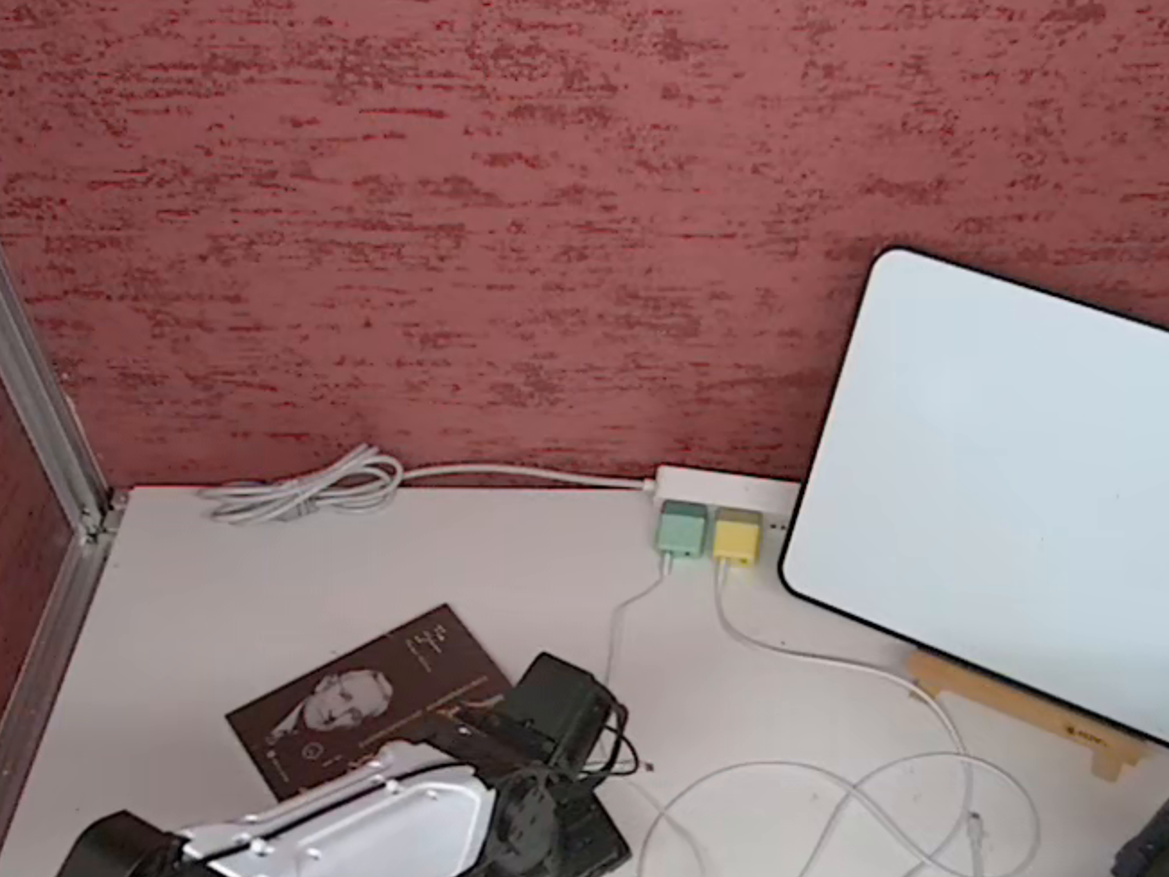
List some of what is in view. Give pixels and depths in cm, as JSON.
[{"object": "white power strip cord", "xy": [354, 480], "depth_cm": 122.0}, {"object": "dark portrait book", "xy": [430, 671], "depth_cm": 108.9}, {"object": "green charger plug", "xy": [681, 525], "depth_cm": 118.2}, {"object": "wooden tablet stand", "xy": [1116, 750], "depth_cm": 101.1}]
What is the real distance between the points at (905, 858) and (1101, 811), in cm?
16.6
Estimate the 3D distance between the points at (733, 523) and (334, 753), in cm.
40.8
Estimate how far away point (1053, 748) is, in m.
1.03
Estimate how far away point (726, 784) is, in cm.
103.3
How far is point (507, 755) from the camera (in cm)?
69.9
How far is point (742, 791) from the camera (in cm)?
102.6
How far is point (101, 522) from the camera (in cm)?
124.5
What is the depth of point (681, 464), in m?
1.23
